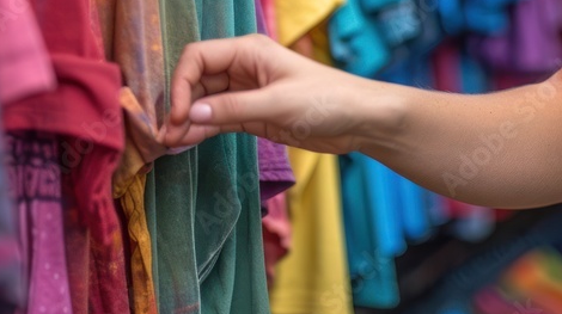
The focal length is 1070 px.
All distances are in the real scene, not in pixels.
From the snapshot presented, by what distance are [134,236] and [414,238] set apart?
0.84m

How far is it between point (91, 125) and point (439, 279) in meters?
1.44

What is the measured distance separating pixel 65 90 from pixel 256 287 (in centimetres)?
39

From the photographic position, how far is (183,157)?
3.51 feet

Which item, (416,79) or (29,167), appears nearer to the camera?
(29,167)

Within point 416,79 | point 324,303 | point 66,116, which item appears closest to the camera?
point 66,116

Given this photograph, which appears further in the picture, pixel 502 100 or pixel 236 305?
pixel 236 305

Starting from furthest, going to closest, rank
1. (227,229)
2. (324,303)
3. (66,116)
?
(324,303) > (227,229) > (66,116)

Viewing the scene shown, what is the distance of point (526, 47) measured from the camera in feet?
5.95

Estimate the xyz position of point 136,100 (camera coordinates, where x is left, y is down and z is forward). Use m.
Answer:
(0.13, -0.05, 0.96)

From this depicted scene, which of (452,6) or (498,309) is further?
(498,309)

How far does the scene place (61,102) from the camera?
884 mm

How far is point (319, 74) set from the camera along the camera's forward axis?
3.12 ft

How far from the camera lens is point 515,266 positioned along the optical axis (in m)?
2.27

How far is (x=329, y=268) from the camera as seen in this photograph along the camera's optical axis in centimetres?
151

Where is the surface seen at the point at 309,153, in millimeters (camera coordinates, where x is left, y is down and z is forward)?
(-40, -5, 1497)

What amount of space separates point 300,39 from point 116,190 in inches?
19.6

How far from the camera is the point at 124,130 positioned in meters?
0.96

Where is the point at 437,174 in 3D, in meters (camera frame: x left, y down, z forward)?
(-0.15, 0.02, 1.00)

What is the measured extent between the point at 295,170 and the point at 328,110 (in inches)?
21.4

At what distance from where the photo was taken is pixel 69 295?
37.6 inches

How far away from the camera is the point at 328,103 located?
0.94 m

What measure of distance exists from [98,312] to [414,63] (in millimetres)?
883
